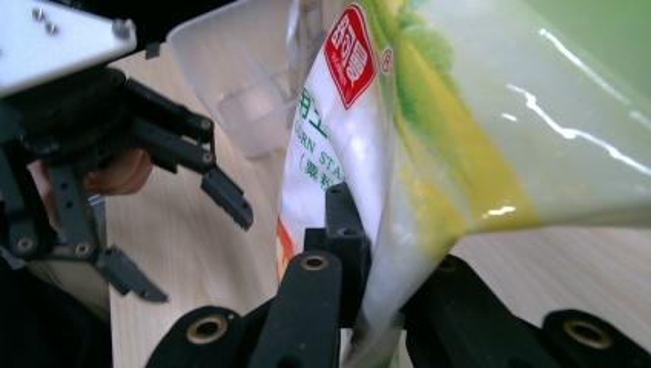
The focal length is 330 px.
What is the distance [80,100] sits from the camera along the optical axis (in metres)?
0.17

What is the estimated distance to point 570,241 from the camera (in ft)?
0.78

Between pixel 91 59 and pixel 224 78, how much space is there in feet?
0.86

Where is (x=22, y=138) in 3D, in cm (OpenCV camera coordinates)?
(-15.0, -2.2, 16.4)

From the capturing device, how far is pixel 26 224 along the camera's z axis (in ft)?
0.52

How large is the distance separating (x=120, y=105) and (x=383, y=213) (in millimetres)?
181

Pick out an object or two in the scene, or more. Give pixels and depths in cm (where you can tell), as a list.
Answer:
- bag (429, 138)
- tub (246, 85): 41.6 cm

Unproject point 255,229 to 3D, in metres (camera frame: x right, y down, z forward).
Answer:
(-0.060, 0.039, 0.289)

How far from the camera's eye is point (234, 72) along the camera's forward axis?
40.2 centimetres

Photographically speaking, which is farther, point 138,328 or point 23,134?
point 138,328

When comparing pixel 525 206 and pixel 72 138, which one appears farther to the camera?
pixel 72 138

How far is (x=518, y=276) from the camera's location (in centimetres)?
22.9

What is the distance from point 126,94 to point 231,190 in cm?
8.4

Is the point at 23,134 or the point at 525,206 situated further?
the point at 23,134

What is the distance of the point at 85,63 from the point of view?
0.488 ft

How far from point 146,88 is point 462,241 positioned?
24.1 centimetres

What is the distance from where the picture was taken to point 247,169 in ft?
1.10

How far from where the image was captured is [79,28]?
5.82 inches
